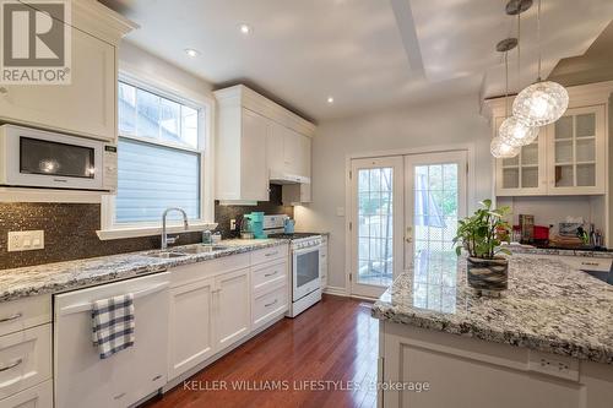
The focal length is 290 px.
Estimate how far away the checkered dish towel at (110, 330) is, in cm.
160.0
